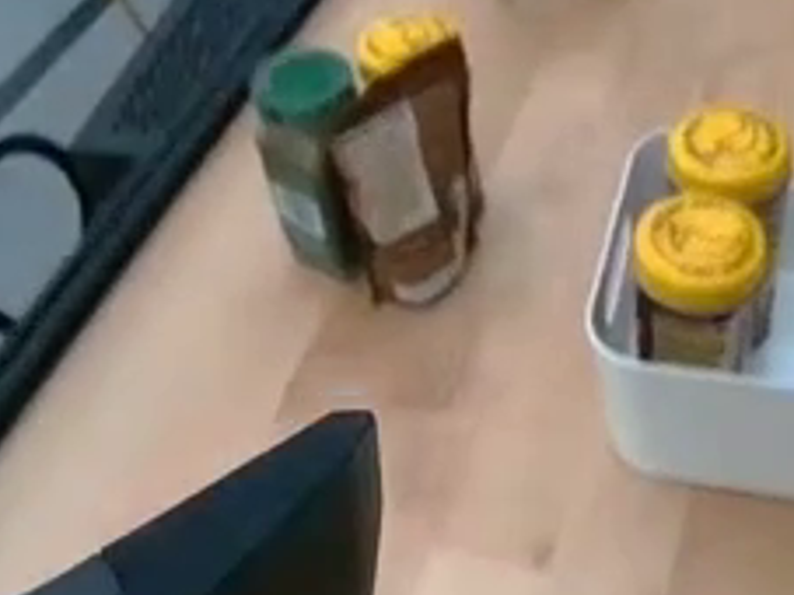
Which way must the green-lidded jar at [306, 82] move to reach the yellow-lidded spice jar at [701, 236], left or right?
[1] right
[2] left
1
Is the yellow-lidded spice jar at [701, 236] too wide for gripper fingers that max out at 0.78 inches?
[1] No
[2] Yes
2
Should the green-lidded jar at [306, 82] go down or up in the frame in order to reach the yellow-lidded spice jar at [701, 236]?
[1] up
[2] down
2
